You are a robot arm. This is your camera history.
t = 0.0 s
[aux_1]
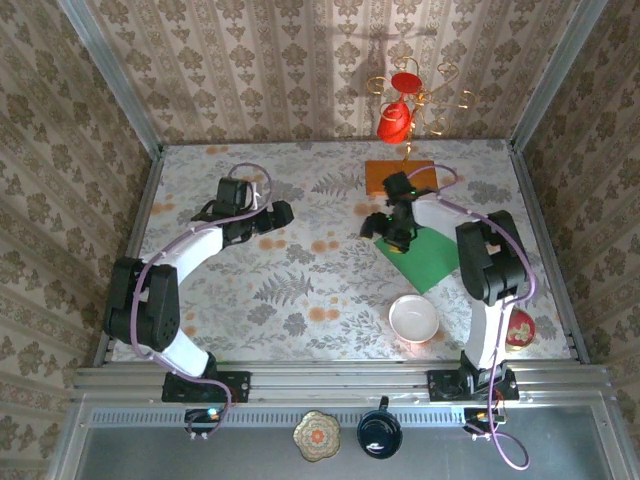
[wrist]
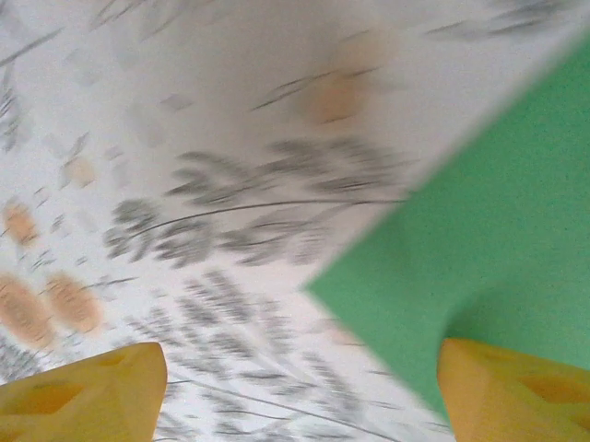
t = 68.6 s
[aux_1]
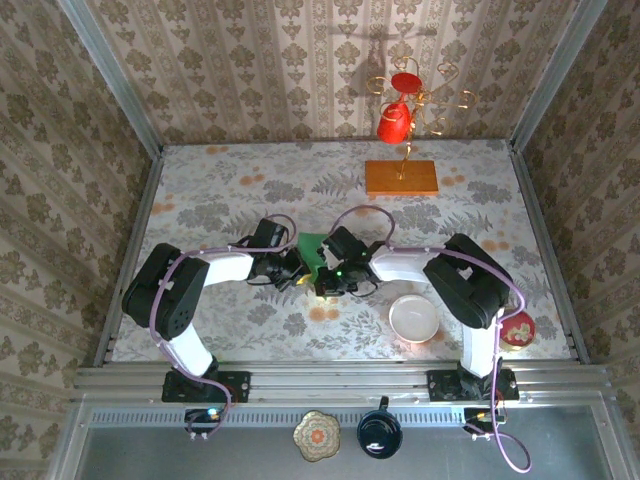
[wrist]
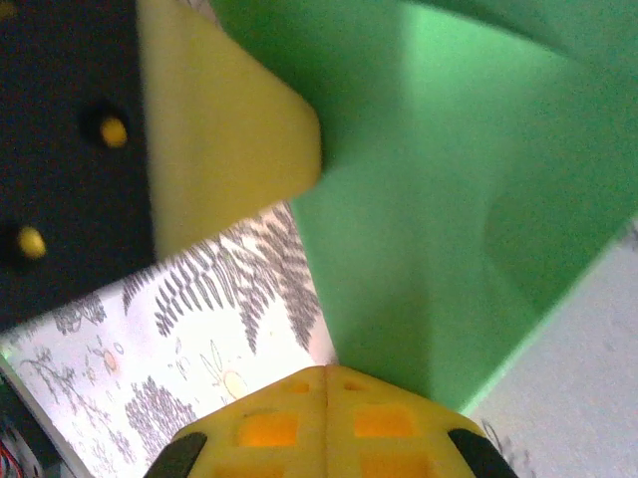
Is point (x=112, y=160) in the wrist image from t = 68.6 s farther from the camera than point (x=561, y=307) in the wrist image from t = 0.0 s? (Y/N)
N.

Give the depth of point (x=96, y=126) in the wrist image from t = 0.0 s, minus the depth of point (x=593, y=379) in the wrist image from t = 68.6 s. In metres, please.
0.048 m.

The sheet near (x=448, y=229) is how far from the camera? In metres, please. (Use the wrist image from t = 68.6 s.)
About 0.068 m.

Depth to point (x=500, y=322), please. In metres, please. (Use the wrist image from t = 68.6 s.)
About 0.067 m.

